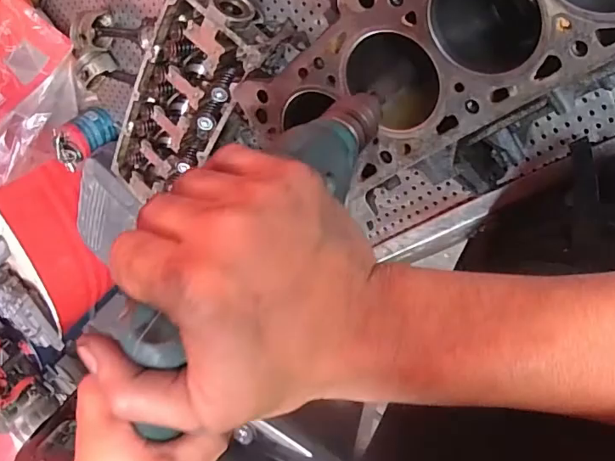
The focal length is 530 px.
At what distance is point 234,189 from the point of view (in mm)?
193

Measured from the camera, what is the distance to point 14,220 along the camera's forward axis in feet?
3.338

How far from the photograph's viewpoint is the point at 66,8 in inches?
33.35

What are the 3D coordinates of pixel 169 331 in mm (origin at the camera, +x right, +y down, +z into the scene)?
(-51, 36, 184)

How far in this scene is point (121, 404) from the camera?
0.173 metres

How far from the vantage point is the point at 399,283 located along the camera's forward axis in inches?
8.17

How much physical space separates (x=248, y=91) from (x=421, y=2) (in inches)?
6.79

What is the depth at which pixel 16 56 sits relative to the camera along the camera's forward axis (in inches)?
34.11

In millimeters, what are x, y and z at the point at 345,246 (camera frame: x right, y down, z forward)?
(15, 6, 207)

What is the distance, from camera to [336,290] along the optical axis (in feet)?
0.643

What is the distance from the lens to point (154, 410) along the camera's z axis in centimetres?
17.6

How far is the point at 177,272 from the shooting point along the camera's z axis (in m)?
0.167

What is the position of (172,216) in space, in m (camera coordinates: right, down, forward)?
(-0.050, -0.006, 0.190)
